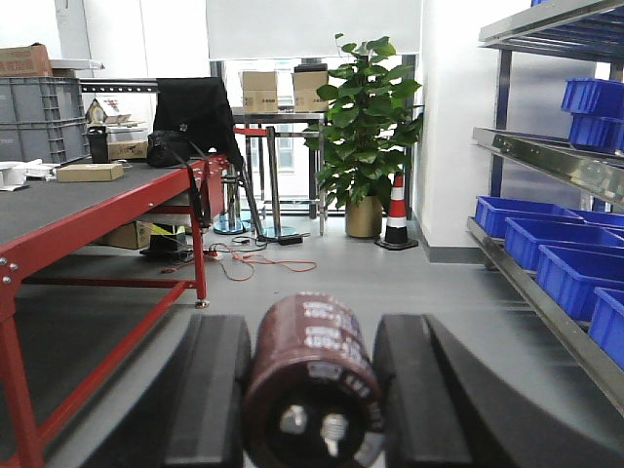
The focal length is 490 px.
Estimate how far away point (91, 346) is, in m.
2.12
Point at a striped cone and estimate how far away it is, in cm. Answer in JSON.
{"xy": [395, 241], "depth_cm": 318.0}
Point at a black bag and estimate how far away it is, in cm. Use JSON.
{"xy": [170, 148], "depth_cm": 227.6}
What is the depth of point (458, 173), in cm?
275.9
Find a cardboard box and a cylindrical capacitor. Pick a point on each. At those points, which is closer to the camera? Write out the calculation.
Cardboard box: at (258, 83), depth: about 323.9 cm
Cylindrical capacitor: at (313, 397), depth: about 9.4 cm
Comparison: 9.4 < 323.9
Closer to the camera: cylindrical capacitor
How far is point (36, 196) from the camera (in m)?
1.75
